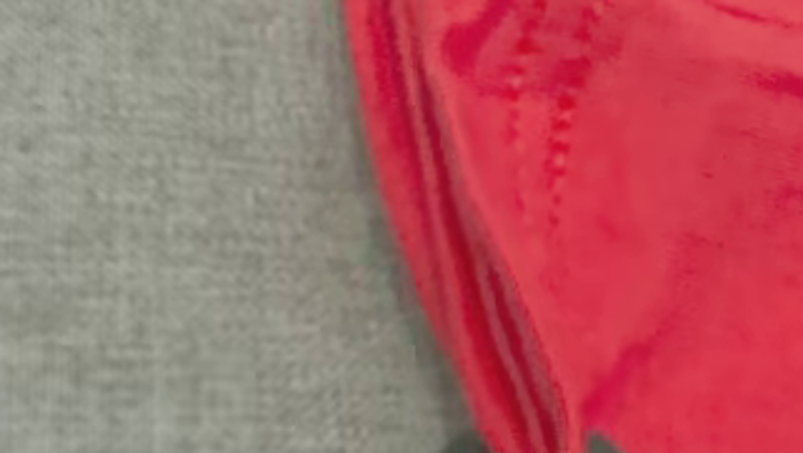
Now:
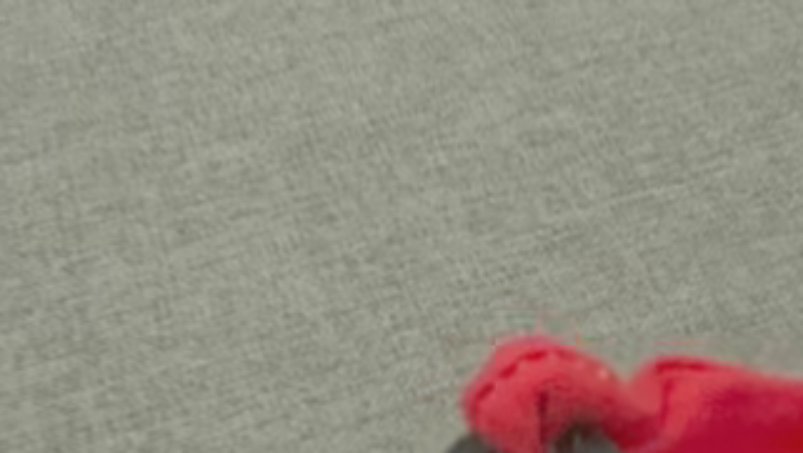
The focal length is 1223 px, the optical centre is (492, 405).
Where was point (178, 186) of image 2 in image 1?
out of view
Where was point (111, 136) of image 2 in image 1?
out of view
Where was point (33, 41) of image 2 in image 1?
out of view
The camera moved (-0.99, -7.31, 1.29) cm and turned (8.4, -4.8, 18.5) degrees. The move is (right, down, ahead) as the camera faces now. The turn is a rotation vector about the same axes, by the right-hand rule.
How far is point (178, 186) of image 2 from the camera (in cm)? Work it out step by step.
Same point in image 1: out of view, so can't triangulate
Estimated depth ≈ 19.0 cm
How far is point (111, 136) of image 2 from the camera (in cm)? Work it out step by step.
Same point in image 1: out of view, so can't triangulate
Estimated depth ≈ 20.0 cm
